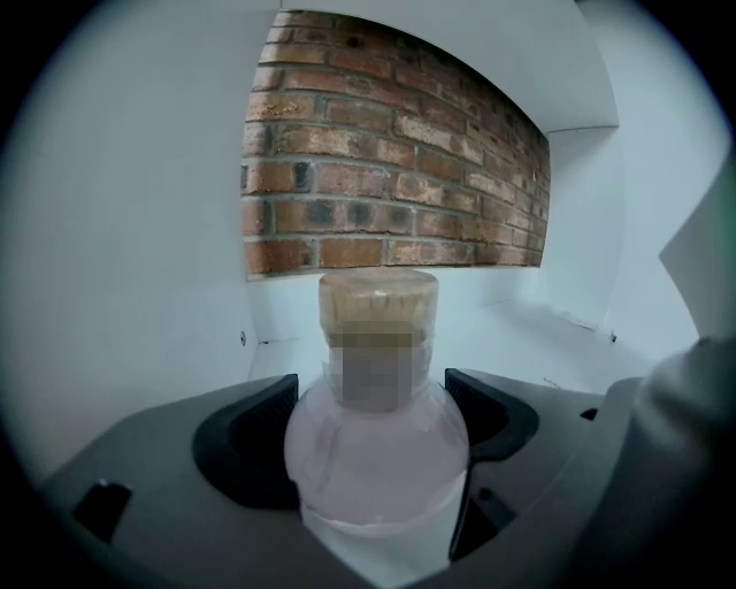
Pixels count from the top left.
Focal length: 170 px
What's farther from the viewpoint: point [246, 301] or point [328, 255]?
point [328, 255]
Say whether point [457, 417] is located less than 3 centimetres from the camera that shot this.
nope
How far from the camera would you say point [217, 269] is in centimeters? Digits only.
11.0
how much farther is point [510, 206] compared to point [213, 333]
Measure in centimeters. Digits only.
28.2
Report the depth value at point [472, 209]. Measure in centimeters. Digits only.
33.7
